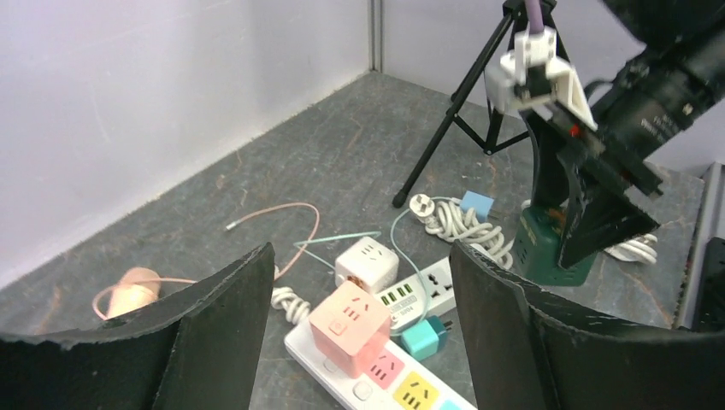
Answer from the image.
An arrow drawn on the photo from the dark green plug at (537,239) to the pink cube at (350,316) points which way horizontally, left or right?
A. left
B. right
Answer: A. left
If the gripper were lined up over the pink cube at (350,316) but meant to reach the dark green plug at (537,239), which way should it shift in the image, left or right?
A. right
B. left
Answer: A. right
